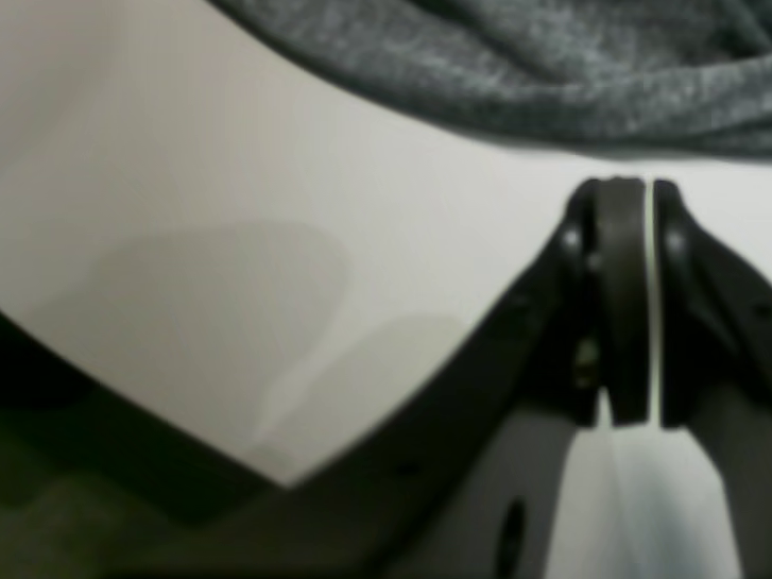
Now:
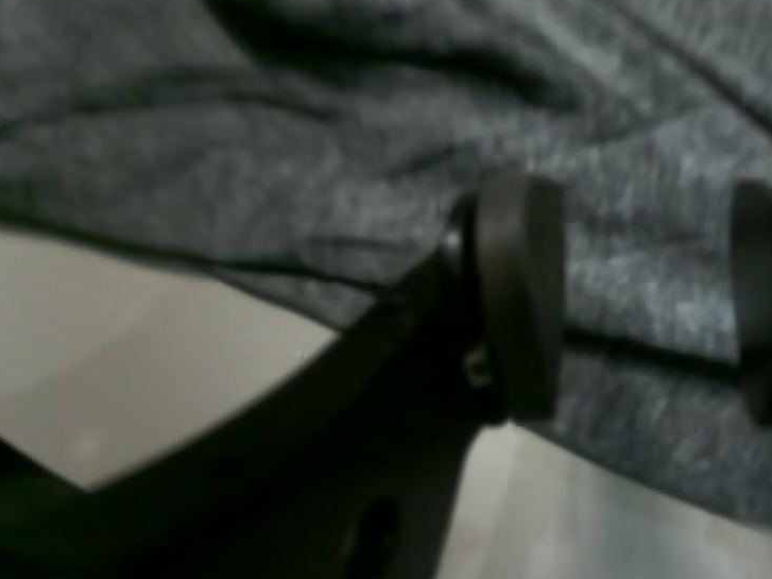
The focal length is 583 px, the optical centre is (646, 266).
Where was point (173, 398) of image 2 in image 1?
[245, 344]
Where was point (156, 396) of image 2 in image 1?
[230, 340]
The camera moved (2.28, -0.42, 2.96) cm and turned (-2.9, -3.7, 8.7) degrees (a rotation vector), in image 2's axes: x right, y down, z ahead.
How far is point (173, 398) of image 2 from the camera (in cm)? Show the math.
Match in image 1: (245, 344)
Lens distortion: small
Corrected for the turn = (245, 344) rotated by (2.9, 3.7, -8.7) degrees = (314, 366)
Disparity in x = 314 - 173 = 141 px
Pixels from centre = 314 - 646 = -332 px
Depth = (focal length × move right - pixels from centre × move ahead) / disparity = (583 × 2.28 - (-332) × 2.96) / 141 = (1329.24 - (-982.72)) / 141 = 2311.96 / 141 = 16.4 cm
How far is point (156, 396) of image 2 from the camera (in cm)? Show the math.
Match in image 1: (230, 340)
Lens distortion: small
Corrected for the turn = (230, 340) rotated by (2.9, 3.7, -8.7) degrees = (300, 364)
Disparity in x = 300 - 156 = 144 px
Pixels from centre = 300 - 646 = -346 px
Depth = (focal length × move right - pixels from centre × move ahead) / disparity = (583 × 2.28 - (-346) × 2.96) / 144 = (1329.24 - (-1024.16)) / 144 = 2353.4 / 144 = 16.3 cm
